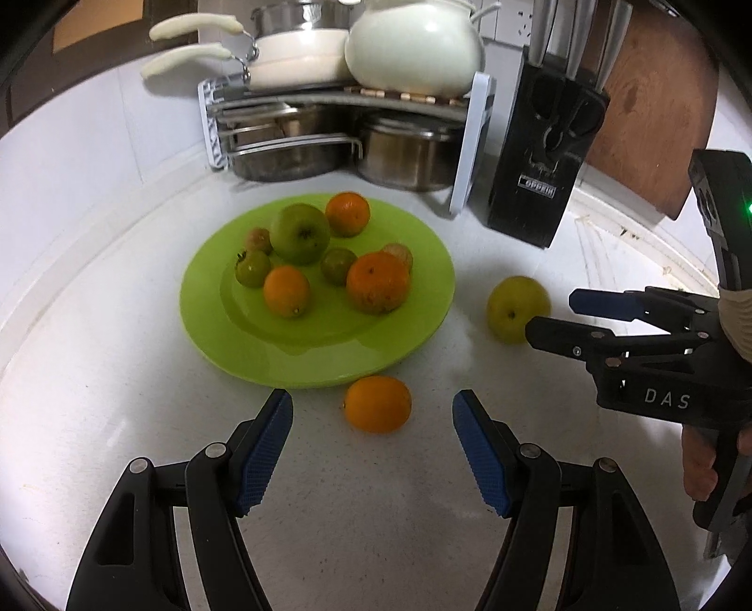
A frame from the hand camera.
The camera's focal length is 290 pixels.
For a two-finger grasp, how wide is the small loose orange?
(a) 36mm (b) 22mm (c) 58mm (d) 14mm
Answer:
(a)
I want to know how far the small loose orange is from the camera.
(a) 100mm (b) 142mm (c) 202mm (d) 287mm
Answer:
(b)
